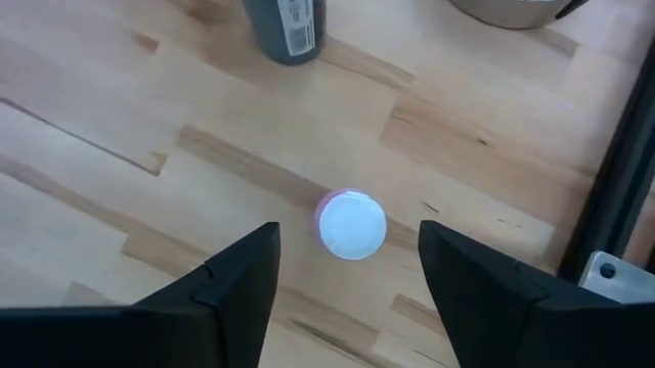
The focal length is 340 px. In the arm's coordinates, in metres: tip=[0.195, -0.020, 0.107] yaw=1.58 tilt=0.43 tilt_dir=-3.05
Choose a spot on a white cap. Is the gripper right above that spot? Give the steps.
White cap: pixel (351, 219)
Where the gripper would land: (354, 234)
Offset right in the image ≈ -0.001 m
Offset up in the image ≈ 0.006 m
Image right, in the arm's axes = (cos(yaw), sin(yaw)) = (cos(1.58), sin(1.58)) = (-0.009, 1.000)
Image up, in the arm's axes = (-sin(yaw), cos(yaw)) = (-1.000, -0.009)
Move = offset right · image right + offset up · image up = -0.001 · (-0.009, 1.000) + 0.006 · (-1.000, -0.009) = (-0.006, -0.001) m
New position = tip + move = (0.195, -0.020) + (-0.006, -0.001) = (0.189, -0.021) m
Distance to move = √((-0.006)² + (-0.001)²) = 0.006 m
Lined up (within 0.02 m)? 0.006 < 0.02, so yes
